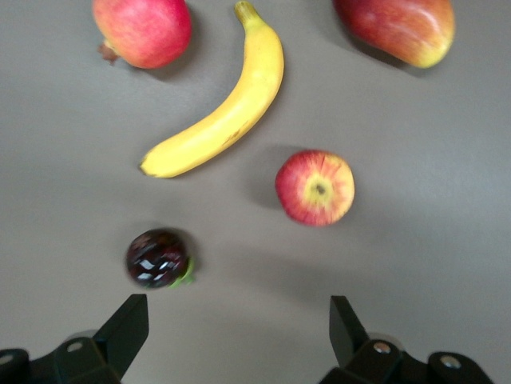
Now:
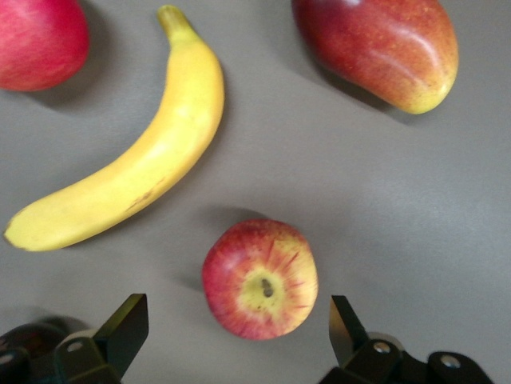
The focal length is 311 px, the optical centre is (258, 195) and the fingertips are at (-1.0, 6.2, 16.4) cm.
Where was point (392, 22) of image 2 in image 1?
[403, 2]
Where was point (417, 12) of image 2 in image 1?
out of view
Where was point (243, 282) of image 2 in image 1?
[305, 184]
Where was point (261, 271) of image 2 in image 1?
[317, 176]
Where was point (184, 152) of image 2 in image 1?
[260, 103]
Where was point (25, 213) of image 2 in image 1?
[156, 150]
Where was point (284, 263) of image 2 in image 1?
[332, 171]
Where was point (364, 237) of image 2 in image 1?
[387, 165]
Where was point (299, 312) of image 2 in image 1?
[343, 204]
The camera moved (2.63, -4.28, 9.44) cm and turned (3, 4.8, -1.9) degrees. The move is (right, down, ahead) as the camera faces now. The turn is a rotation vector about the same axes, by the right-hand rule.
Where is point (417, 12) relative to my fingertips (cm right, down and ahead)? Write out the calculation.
Match in image 1: out of view, so can't triangulate
Estimated depth ≈ 17.0 cm
Right of the camera ≈ 8.9 cm
Down from the camera ≈ -10.1 cm
Offset = (right, down, depth) - fingertips = (8.9, -10.1, 17.0) - (-1.0, 6.2, 16.4) = (9.9, -16.3, 0.6) cm
Would the fingertips close on that exact spot? no
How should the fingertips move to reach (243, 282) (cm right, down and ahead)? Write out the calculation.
Match in image 1: (305, 184)
Lens distortion: small
Without the rotation = (305, 184) rotated by (-3, -4.8, 1.9) degrees = (279, 201)
Disparity in y = 201 - 282 = -81 px
Pixels from centre = 201 - 195 = 6 px
Depth = (focal length * move down - pixels from centre * move ahead) / disparity = (311 * (-4.28) - 6 * 9.44) / (-81) = (-1331.08 - 56.64) / (-81) = -1387.72 / (-81) = 17.1 cm
Right of the camera = (x - centre x) * depth / focal length = (243 - 258) * 17.1 / 311 = -0.8 cm
Down from the camera = (y - centre y) * depth / focal length = (282 - 195) * 17.1 / 311 = 4.8 cm
Offset = (right, down, depth) - fingertips = (-0.8, 4.8, 17.1) - (-1.0, 6.2, 16.4) = (0.2, -1.4, 0.7) cm
Would the fingertips close on that exact spot? maybe
